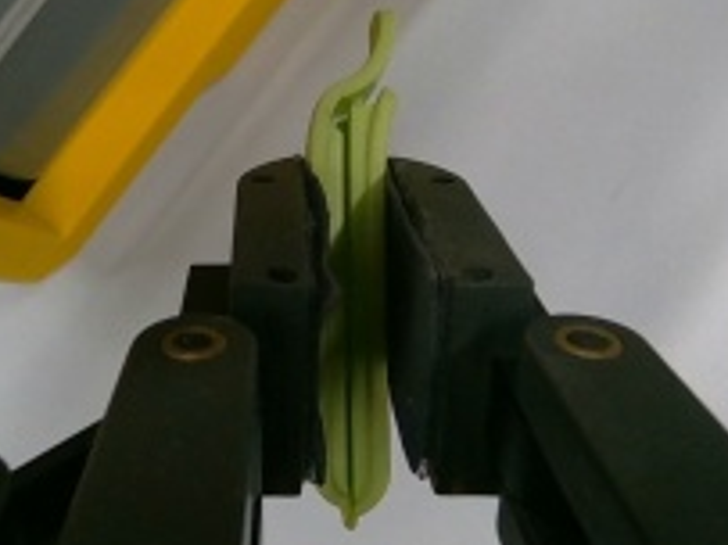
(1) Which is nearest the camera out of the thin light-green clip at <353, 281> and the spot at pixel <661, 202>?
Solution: The thin light-green clip at <353, 281>
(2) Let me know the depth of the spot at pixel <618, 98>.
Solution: 8.4 inches
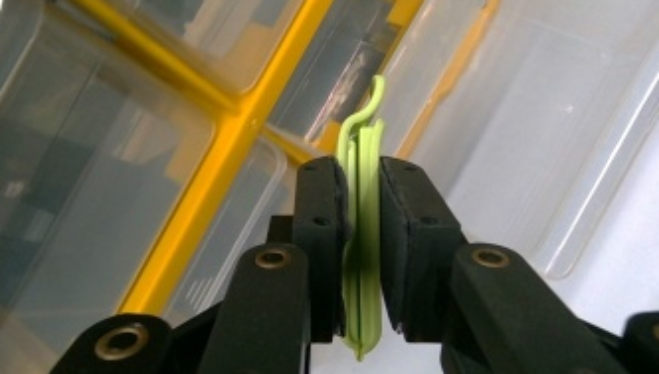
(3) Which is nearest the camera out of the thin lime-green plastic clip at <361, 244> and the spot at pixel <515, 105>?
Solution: The thin lime-green plastic clip at <361, 244>
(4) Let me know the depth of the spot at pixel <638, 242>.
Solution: 11.0 inches
